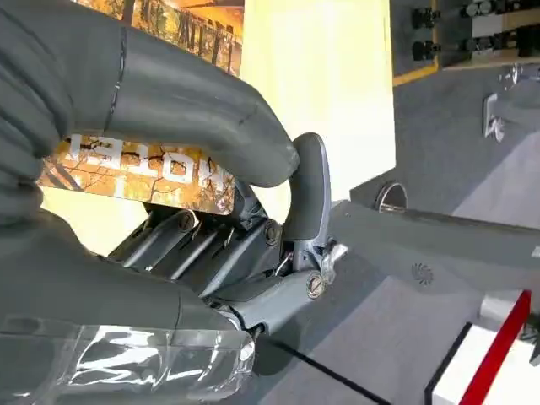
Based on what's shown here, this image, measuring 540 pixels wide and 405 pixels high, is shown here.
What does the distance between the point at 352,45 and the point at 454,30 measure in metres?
1.943

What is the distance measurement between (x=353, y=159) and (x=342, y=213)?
115.6 centimetres

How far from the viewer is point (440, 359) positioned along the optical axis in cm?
307.1

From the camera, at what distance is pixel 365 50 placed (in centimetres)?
48.9

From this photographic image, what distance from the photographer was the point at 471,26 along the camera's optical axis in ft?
6.394

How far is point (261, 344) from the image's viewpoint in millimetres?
1468

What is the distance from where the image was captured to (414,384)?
8.994ft

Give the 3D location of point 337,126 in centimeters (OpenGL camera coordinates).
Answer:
(8.9, 9.9, -47.1)

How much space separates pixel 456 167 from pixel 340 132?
8.772ft

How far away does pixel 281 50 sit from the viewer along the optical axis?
1.282ft

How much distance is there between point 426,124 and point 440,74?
14.48 inches

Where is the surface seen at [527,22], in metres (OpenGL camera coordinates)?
(1.238, 0.868, -1.660)

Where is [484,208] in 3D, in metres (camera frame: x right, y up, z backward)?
(2.086, -0.061, -3.388)

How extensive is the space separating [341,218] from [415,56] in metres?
1.044

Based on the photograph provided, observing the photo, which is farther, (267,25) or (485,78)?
(485,78)

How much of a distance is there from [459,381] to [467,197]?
156.0cm

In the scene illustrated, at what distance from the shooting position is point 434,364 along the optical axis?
9.787 feet

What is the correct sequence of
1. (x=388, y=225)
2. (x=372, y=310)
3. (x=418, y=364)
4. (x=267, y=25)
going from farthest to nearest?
(x=418, y=364) > (x=372, y=310) > (x=388, y=225) > (x=267, y=25)

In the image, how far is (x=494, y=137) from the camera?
3285 mm

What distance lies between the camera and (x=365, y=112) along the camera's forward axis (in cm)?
50.6

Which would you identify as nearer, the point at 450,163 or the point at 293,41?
the point at 293,41

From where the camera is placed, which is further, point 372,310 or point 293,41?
point 372,310

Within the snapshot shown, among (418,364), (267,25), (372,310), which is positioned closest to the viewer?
(267,25)
